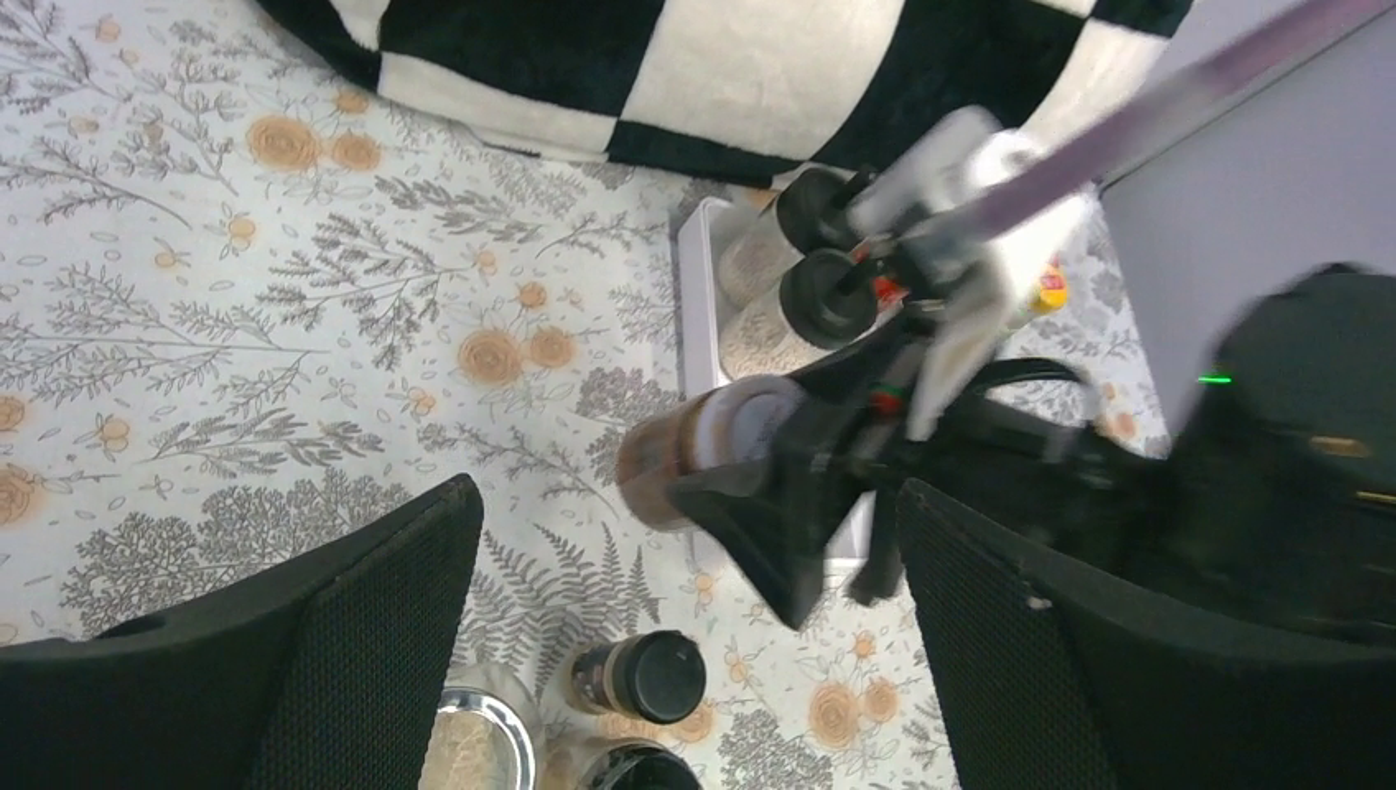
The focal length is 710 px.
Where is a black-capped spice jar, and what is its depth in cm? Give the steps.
Pixel: (637, 678)
Edges: (637, 636), (637, 718)
Size in the image = 718 - 636 = 82 px
True size ≈ 3.5 cm
Distance from the camera = focal length · true size / size in the image = 710 · 3.5 / 82 = 30.3 cm
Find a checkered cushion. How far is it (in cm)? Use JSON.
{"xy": [720, 89], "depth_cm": 46.0}
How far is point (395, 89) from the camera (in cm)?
45.4
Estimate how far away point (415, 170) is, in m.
0.467
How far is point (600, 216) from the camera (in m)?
0.522
